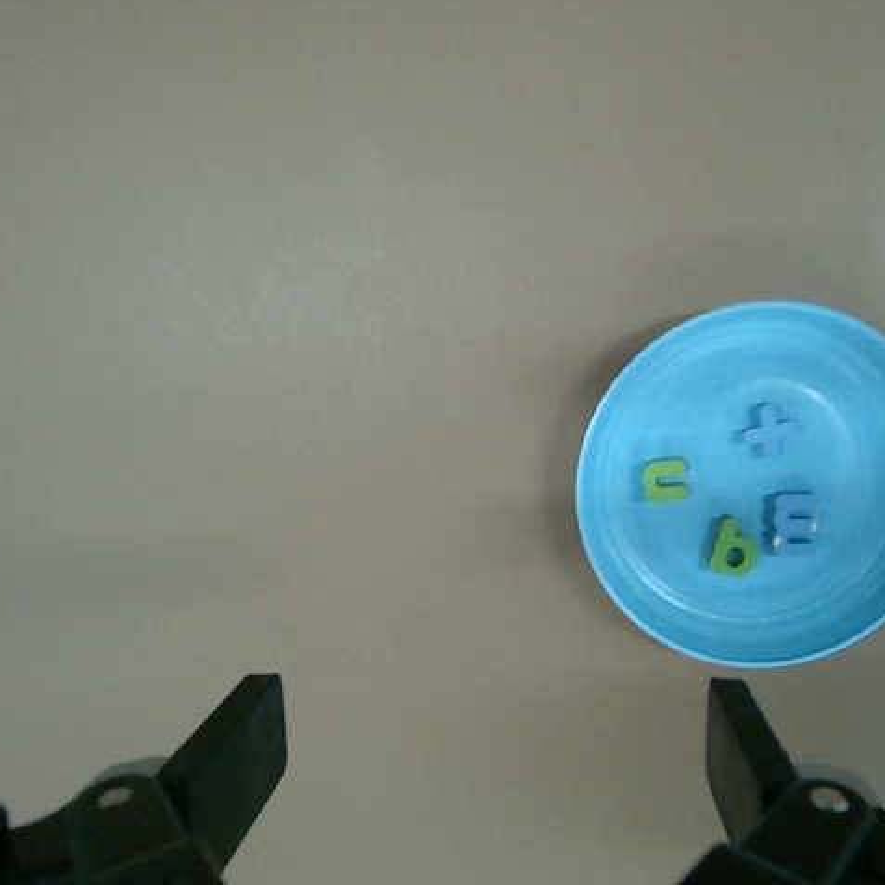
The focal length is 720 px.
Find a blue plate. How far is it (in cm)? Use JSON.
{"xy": [767, 475], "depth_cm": 40.1}
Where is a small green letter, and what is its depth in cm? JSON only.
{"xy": [659, 468], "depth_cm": 39.5}
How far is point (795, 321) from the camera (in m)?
0.374
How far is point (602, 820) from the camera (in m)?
0.443
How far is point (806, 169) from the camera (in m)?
0.379
